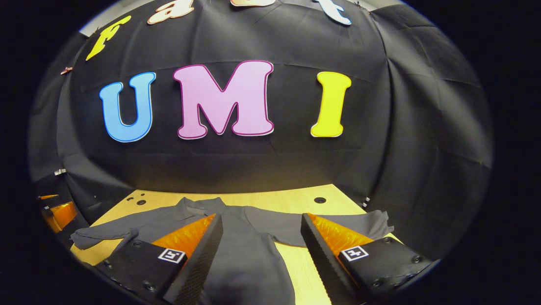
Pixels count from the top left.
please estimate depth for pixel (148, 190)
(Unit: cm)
59.0 centimeters
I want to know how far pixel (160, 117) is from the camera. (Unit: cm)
47.2 centimeters
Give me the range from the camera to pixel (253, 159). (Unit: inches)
24.2 inches
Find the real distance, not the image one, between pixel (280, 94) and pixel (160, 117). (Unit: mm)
460 millimeters
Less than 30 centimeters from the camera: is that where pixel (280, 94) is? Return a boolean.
false
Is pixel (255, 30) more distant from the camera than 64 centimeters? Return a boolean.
false
